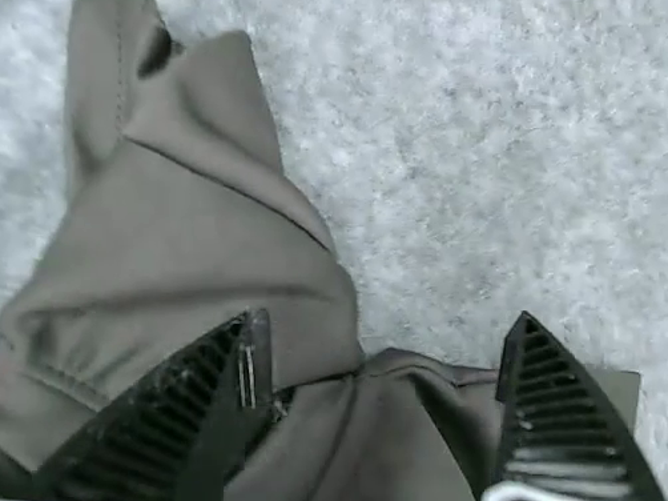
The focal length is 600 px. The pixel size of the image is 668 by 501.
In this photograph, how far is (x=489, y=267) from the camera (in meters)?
0.18

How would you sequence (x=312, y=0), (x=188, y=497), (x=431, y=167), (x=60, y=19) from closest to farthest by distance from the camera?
(x=188, y=497), (x=60, y=19), (x=312, y=0), (x=431, y=167)

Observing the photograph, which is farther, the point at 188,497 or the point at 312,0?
the point at 312,0

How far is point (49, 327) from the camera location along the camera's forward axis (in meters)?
0.13

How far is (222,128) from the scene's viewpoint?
14.1cm

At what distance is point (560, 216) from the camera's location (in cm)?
19.3

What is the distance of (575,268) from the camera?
0.20m

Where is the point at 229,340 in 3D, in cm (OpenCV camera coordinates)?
(-2.1, 1.8, 11.8)

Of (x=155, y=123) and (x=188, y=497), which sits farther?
(x=155, y=123)

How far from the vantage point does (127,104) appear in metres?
0.13

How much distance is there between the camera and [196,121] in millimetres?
137

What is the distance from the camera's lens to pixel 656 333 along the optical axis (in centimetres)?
21.5

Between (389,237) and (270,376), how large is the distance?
2.44 inches

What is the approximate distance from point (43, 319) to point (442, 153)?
0.11 metres

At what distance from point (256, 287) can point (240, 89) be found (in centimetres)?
4.8

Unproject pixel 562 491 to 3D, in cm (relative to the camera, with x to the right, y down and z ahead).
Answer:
(3.0, 3.1, 8.3)

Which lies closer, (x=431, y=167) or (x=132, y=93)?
(x=132, y=93)

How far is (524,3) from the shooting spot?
17.6cm

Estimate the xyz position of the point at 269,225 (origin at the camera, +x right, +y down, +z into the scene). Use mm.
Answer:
(-16, -6, 146)

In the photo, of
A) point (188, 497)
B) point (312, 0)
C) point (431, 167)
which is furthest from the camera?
point (431, 167)

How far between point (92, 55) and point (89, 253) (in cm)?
4.5

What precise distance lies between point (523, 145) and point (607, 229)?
0.04 meters

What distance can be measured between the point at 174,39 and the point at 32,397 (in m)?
0.09
